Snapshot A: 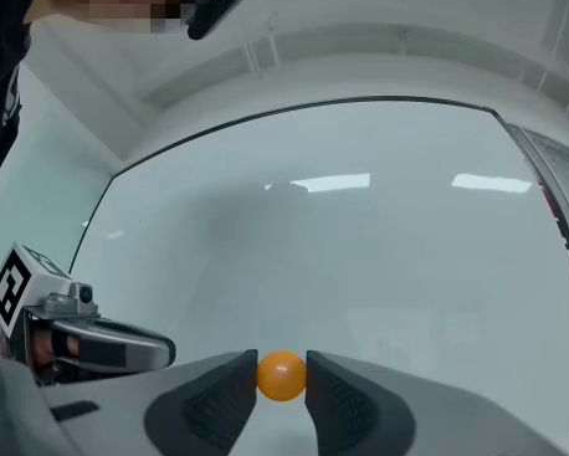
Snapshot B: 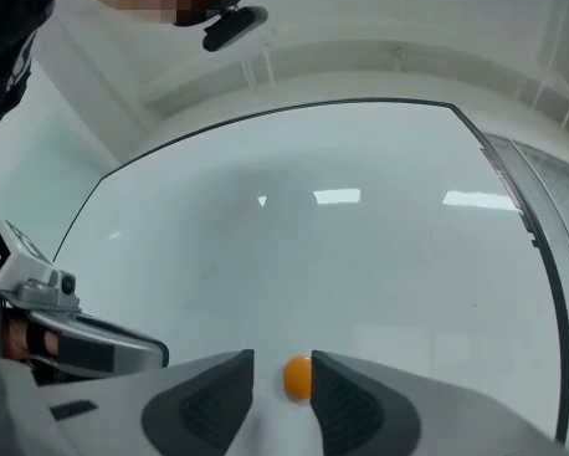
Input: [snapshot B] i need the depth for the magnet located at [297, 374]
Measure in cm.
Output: around 12 cm
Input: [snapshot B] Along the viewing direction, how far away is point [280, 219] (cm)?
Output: around 22 cm
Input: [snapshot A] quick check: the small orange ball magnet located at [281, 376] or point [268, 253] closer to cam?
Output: the small orange ball magnet located at [281, 376]
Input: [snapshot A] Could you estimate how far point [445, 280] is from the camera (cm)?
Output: around 16 cm
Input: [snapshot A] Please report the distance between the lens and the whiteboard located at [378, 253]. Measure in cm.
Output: around 20 cm
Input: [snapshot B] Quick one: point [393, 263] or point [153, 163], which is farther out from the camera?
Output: point [153, 163]
